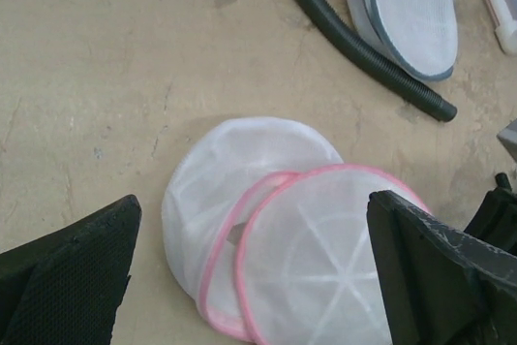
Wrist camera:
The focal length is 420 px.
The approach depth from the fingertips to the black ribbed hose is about 27.9 centimetres.
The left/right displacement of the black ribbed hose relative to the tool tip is 11.6 centimetres right.
